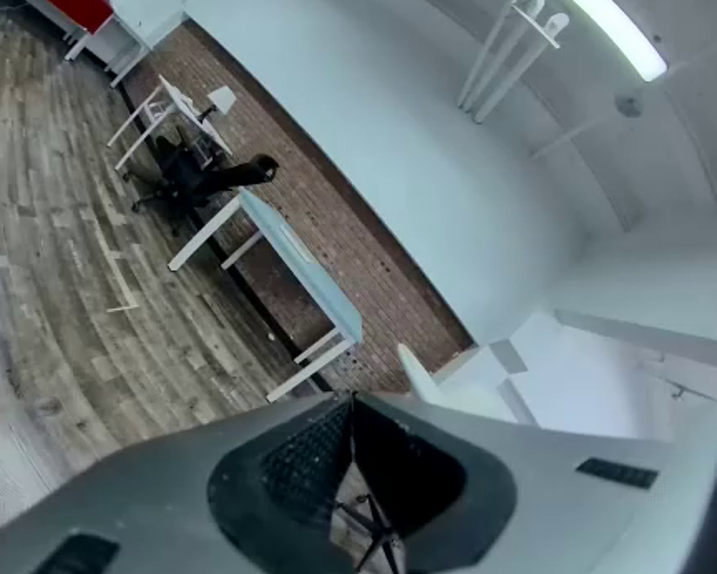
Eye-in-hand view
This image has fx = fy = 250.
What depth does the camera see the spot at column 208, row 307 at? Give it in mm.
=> 1686 millimeters
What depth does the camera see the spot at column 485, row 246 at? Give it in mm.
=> 2193 millimeters
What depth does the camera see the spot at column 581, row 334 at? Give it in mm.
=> 1982 millimeters
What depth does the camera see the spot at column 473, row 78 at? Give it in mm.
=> 1671 millimeters
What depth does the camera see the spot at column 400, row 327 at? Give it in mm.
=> 2381 millimeters
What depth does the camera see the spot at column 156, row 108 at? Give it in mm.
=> 1448 millimeters
